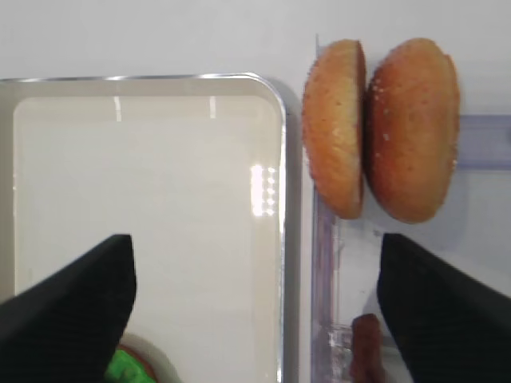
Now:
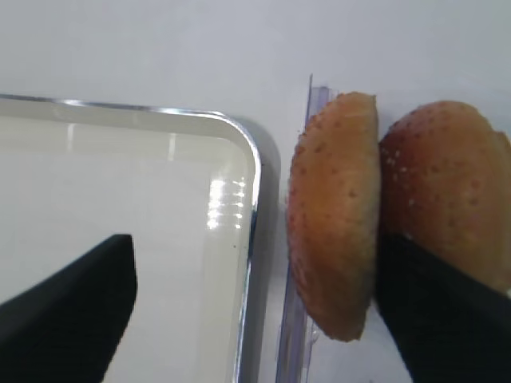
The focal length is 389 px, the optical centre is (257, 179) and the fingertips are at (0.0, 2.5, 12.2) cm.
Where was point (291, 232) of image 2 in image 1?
[304, 141]
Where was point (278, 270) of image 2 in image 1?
[307, 195]
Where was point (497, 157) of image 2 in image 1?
[441, 70]
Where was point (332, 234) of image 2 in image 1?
[328, 131]
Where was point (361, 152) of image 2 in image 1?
[344, 76]
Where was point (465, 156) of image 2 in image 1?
[419, 73]
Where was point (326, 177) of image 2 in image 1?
[321, 96]
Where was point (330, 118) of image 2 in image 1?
[324, 57]
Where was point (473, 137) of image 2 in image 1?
[424, 59]
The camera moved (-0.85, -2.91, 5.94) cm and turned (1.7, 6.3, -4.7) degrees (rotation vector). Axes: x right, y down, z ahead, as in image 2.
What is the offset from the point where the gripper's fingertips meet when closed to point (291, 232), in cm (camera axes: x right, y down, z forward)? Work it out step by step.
Match in image 1: (304, 141)
Lens distortion: small
Without the rotation = (304, 141) rotated by (-1.7, -6.3, 4.7) degrees = (263, 155)
Parallax in y = 155 - 232 = -77 px
Pixels from centre = 155 - 179 = -24 px
Depth = (focal length × move down - pixels from centre × move ahead) / parallax = (389 × (-2.91) - (-24) × 5.94) / (-77) = (-1131.99 - (-142.56)) / (-77) = -989.43 / (-77) = 12.8 cm
Right of the camera = (x - centre x) × depth / focal length = (291 - 257) × 12.8 / 389 = 1.1 cm
Down from the camera = (y - centre y) × depth / focal length = (232 - 179) × 12.8 / 389 = 1.7 cm
Offset = (right, down, depth) - fingertips = (1.1, 1.7, 12.8) - (0.0, 2.5, 12.2) = (1.1, -0.8, 0.6) cm
Between the fingers? maybe
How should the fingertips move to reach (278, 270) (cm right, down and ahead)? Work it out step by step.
Match in image 1: (307, 195)
Lens distortion: small
Without the rotation = (307, 195) rotated by (-1.7, -6.3, 4.7) degrees = (262, 209)
Parallax in y = 209 - 270 = -61 px
Pixels from centre = 209 - 179 = 30 px
Depth = (focal length × move down - pixels from centre × move ahead) / parallax = (389 × (-2.91) - 30 × 5.94) / (-61) = (-1131.99 - 178.2) / (-61) = -1310.19 / (-61) = 21.5 cm
Right of the camera = (x - centre x) × depth / focal length = (278 - 257) × 21.5 / 389 = 1.2 cm
Down from the camera = (y - centre y) × depth / focal length = (270 - 179) × 21.5 / 389 = 5.0 cm
Offset = (right, down, depth) - fingertips = (1.2, 5.0, 21.5) - (0.0, 2.5, 12.2) = (1.2, 2.5, 9.3) cm
Between the fingers? no
